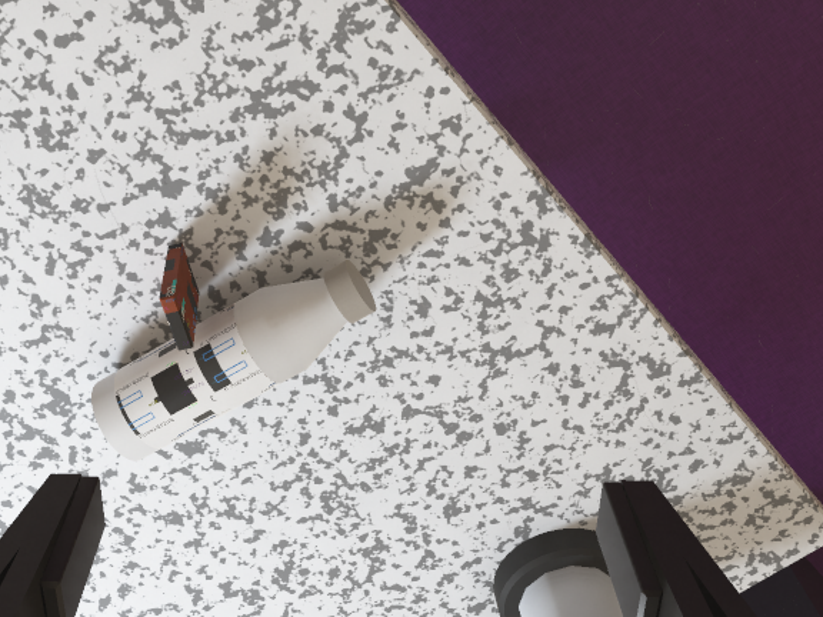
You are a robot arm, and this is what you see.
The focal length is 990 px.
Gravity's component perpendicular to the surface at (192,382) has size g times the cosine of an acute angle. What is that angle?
27°.
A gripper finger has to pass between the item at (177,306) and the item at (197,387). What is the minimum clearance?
0.7 cm.
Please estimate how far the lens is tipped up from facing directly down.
33°.
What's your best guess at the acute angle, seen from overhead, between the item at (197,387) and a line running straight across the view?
29°.
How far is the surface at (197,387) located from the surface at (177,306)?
5.3 cm.
